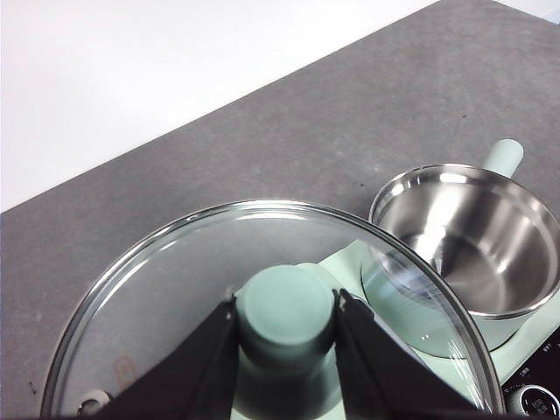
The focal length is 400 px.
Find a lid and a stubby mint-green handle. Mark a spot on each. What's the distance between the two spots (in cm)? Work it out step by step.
Lid: pixel (176, 289), depth ≈ 16.6 cm
Stubby mint-green handle: pixel (500, 157), depth ≈ 41.9 cm
Offset across the image ≈ 28.5 cm
Depth offset = 41.9 - 16.6 = 25.3 cm
Distance = √(offset across the image² + depth offset²) = √(28.5² + 25.3²) = 38.1 cm
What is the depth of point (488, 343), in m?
0.332
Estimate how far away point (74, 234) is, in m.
0.537
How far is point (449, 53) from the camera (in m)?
0.746
